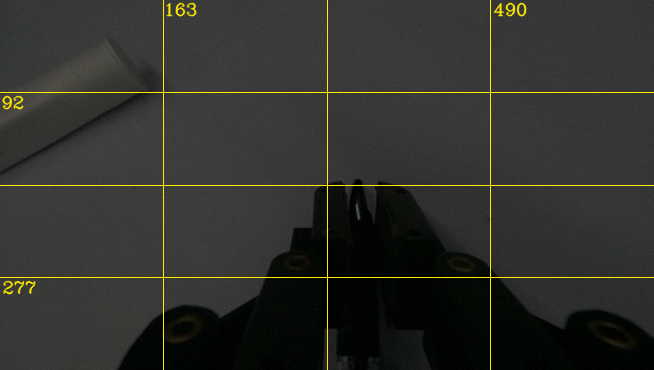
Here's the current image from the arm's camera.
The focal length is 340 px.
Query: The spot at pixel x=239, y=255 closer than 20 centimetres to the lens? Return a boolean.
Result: true
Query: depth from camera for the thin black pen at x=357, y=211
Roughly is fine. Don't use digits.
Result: ten centimetres
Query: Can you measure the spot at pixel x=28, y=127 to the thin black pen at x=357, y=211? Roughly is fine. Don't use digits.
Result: fourteen centimetres
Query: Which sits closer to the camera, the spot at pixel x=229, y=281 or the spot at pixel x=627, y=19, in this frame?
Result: the spot at pixel x=229, y=281
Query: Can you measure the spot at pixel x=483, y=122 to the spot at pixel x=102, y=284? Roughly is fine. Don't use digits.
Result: fifteen centimetres
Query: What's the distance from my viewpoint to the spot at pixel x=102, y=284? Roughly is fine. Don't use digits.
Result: twelve centimetres
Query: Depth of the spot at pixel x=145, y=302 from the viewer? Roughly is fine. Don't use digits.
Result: eleven centimetres
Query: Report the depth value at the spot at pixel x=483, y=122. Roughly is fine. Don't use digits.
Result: thirteen centimetres
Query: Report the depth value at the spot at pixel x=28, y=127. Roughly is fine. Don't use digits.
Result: fourteen centimetres
